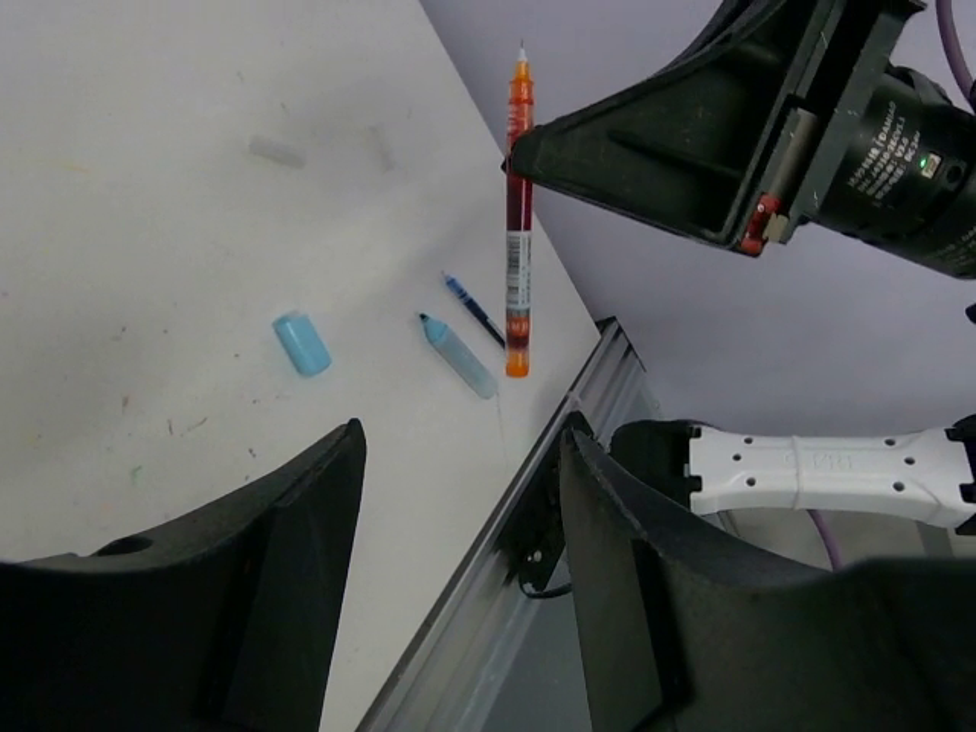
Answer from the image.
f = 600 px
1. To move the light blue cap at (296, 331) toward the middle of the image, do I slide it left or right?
right
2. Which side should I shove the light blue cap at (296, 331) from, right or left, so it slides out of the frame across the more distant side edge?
left
